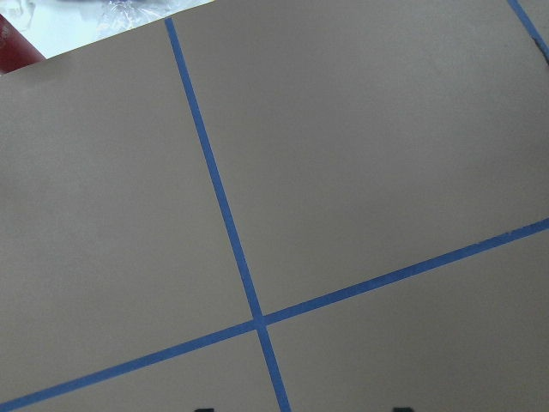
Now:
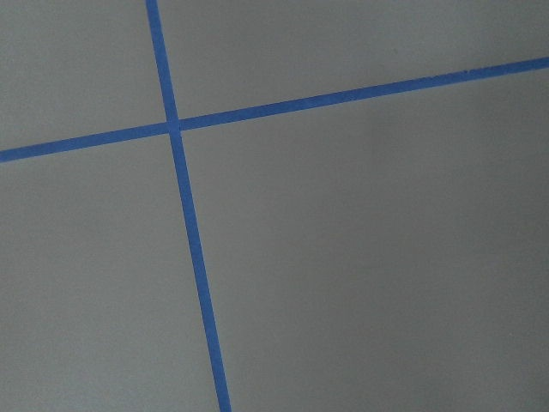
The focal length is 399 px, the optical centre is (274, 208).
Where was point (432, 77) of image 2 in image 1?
[478, 243]
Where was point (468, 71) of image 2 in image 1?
[509, 232]
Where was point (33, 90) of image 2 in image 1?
[141, 309]
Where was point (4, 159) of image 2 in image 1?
[121, 373]
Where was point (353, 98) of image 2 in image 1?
[411, 273]
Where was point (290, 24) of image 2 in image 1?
[343, 220]
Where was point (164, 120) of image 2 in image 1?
[249, 319]
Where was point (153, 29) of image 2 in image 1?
[233, 243]
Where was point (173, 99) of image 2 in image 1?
[256, 298]
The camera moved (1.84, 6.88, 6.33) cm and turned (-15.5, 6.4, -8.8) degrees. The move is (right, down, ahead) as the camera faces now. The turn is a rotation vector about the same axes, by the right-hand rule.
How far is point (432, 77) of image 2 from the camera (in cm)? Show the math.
Match in image 1: (478, 243)
Lens distortion: small
With the camera's turn undone = (478, 243) rotated by (15.5, -6.4, 8.8) degrees = (426, 162)
Disparity in y = 162 - 77 = 85 px
Pixels from centre = 162 - 208 = -46 px
Depth = (focal length * move down - pixels from centre * move ahead) / disparity = (399 * 6.88 - (-46) * 6.33) / 85 = (2745.12 - (-291.18)) / 85 = 3036.3 / 85 = 35.7 cm
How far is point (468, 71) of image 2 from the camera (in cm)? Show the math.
Match in image 1: (509, 232)
Lens distortion: small
With the camera's turn undone = (509, 232) rotated by (15.5, -6.4, 8.8) degrees = (456, 156)
Disparity in y = 156 - 71 = 85 px
Pixels from centre = 156 - 208 = -52 px
Depth = (focal length * move down - pixels from centre * move ahead) / disparity = (399 * 6.88 - (-52) * 6.33) / 85 = (2745.12 - (-329.16)) / 85 = 3074.28 / 85 = 36.2 cm
